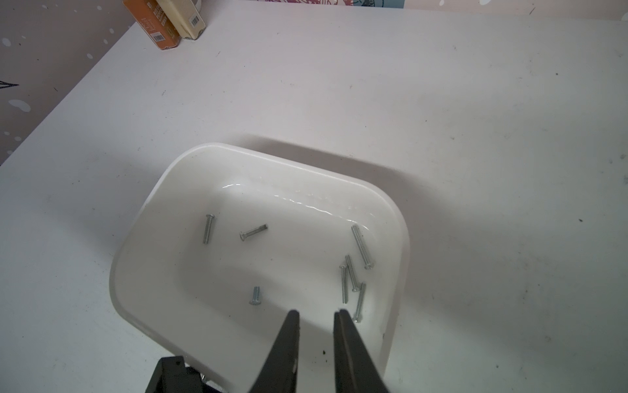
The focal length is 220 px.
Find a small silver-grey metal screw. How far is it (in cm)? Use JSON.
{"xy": [258, 230], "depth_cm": 25.5}
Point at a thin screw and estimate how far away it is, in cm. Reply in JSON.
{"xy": [347, 257], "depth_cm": 22.8}
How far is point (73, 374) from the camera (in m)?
0.232
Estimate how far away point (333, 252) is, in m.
0.233
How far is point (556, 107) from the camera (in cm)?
26.0
